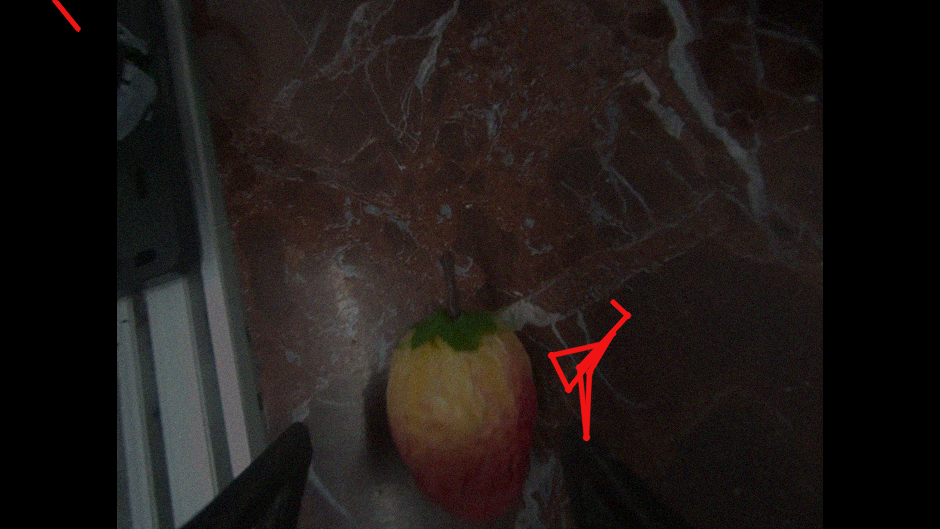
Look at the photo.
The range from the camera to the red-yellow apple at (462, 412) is 80 millimeters.
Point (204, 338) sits 125 millimeters from the camera.
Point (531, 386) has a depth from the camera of 93 millimeters.
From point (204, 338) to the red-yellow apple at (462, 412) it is 130 millimeters.
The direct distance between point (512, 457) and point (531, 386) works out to 19 millimeters.
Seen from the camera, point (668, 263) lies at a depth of 138 millimeters.
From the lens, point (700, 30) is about 155 millimeters away.
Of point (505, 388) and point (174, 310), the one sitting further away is point (174, 310).
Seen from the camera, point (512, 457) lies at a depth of 87 millimeters.
